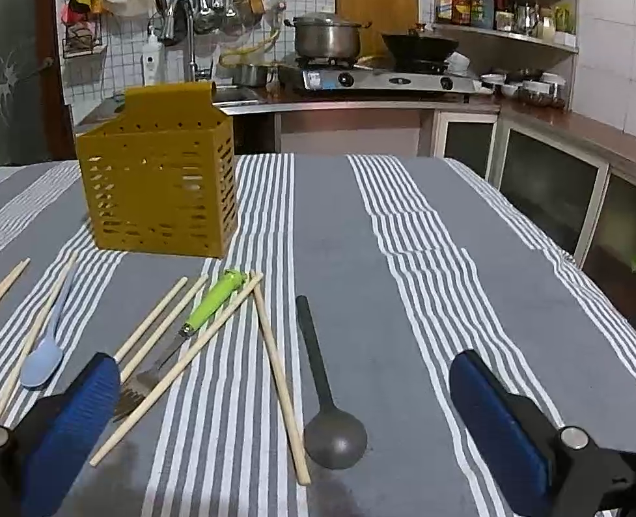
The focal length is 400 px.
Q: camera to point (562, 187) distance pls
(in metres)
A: 1.22 m
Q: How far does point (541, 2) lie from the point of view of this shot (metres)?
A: 1.45 m
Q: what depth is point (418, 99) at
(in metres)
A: 1.29 m
